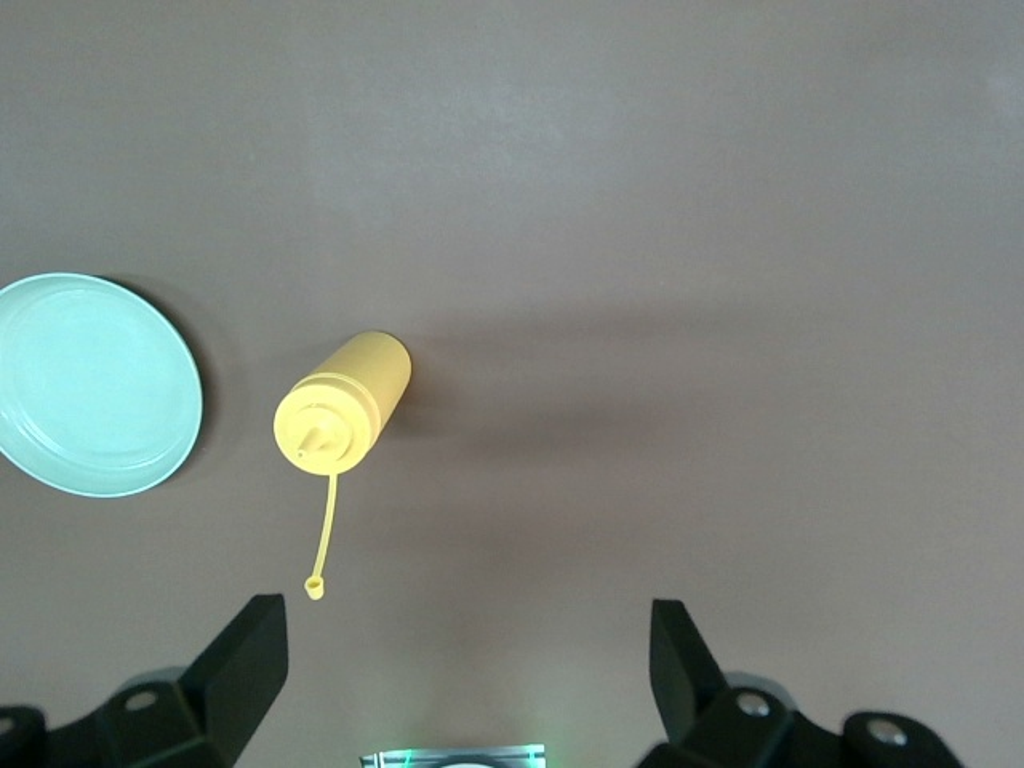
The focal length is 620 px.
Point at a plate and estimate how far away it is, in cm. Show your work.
Pixel: (101, 392)
Edges: (101, 279), (101, 496)
Size in the image = 496 − 279 = 217 px
Physical size ≈ 19.7 cm
Distance = focal length × physical size ÷ size in the image = 620 × 19.7 ÷ 217 = 56.3 cm
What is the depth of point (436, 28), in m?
0.473
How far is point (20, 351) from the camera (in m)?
0.532
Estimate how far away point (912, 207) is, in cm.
51.1
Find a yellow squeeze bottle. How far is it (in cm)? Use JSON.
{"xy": [332, 416], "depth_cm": 38.0}
